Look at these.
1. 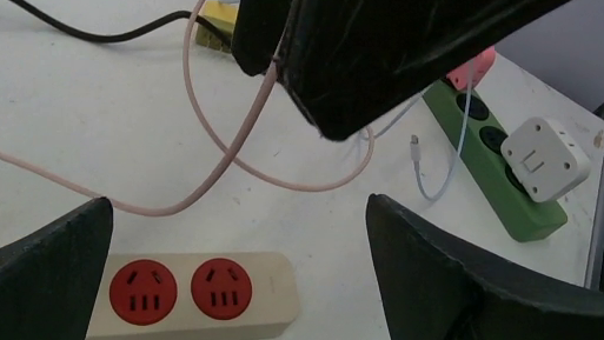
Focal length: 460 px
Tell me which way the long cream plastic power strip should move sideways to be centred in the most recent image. right
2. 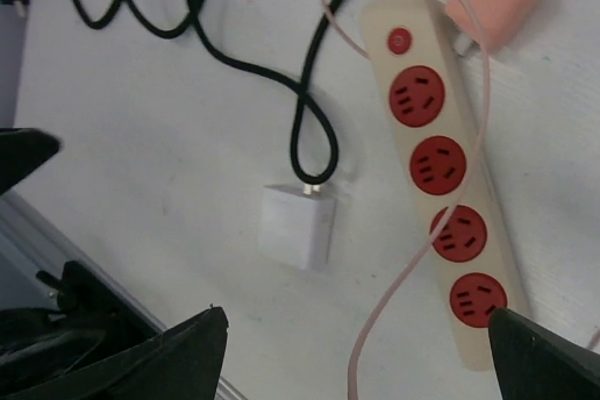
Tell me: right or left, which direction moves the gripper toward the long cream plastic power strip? right
